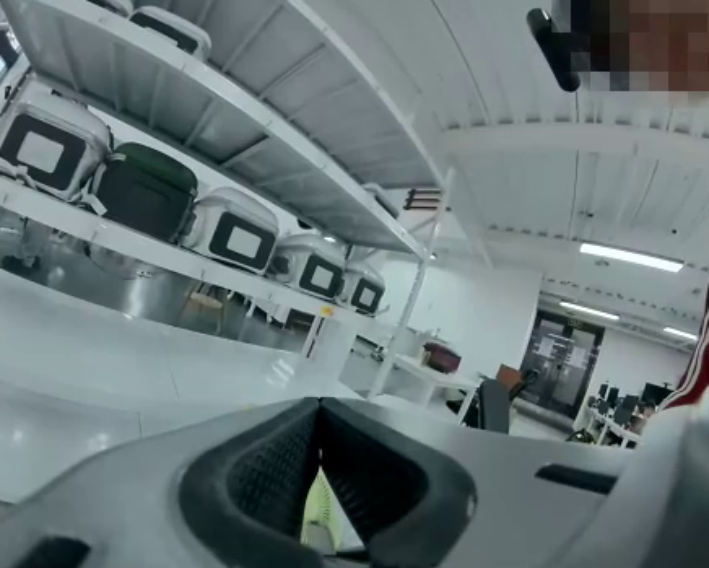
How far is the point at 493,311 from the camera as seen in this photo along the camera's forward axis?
4.603m

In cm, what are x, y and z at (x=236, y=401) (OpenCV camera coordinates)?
(-36.8, 38.3, 68.7)

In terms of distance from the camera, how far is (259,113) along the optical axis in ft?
1.690

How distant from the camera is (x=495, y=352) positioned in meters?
4.382

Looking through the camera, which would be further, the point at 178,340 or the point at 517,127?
the point at 517,127

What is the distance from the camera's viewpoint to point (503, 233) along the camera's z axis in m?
3.738

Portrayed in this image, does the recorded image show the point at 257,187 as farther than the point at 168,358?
Yes

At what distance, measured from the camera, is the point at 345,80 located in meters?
0.809

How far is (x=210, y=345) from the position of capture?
3.323ft

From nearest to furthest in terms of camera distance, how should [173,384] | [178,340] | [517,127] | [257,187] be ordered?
[173,384] < [178,340] < [257,187] < [517,127]

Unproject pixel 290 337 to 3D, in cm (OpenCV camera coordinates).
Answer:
(-100.0, 85.9, 372.6)

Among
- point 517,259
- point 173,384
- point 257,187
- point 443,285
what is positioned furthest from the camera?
point 443,285

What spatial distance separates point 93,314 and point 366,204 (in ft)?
3.778

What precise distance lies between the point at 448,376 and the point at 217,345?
1943 millimetres

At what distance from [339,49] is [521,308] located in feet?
16.634

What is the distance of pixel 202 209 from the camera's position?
2.156 ft

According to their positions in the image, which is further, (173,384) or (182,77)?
(173,384)

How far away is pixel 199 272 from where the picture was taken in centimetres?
50.7

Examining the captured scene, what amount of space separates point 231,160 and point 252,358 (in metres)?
0.944

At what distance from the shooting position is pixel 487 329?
15.035 ft

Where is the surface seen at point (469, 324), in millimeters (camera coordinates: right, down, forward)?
(2319, 817, 4804)

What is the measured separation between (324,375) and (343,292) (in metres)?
0.598

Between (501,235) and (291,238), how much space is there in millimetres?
3890
